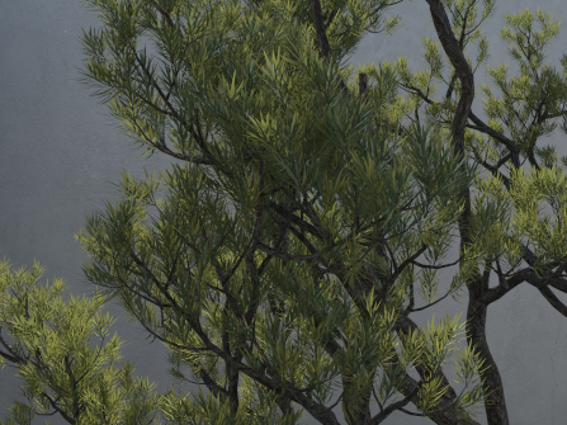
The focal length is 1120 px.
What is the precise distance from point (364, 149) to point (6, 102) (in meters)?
3.97

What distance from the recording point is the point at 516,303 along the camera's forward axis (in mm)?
5370

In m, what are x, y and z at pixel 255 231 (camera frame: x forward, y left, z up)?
(1.10, 0.03, -0.02)

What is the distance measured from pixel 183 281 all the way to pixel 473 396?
33 centimetres

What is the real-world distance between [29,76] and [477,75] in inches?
80.6

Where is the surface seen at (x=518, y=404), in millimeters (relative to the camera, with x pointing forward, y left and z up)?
(5395, -1121, -916)

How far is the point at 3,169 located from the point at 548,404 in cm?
279

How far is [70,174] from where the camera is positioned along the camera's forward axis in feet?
15.8

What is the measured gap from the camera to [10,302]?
2.08 meters

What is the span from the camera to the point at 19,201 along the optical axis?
4763mm

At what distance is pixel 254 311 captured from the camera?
3.64 feet

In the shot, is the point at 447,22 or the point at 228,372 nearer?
the point at 228,372

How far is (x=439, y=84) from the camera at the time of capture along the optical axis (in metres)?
5.21

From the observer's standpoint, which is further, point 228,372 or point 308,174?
point 228,372

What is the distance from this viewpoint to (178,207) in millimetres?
1095

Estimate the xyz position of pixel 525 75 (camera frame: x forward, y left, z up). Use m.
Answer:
(2.96, -0.63, 0.36)

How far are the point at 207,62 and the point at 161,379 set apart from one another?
404 cm

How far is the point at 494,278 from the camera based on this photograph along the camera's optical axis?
533 cm

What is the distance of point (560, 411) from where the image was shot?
5.45 m

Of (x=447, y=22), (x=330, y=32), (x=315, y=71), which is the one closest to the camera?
(x=315, y=71)

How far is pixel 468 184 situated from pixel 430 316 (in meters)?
4.19

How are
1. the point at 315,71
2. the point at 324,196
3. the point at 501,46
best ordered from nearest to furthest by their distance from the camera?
the point at 324,196 < the point at 315,71 < the point at 501,46

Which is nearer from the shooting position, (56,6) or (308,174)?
(308,174)
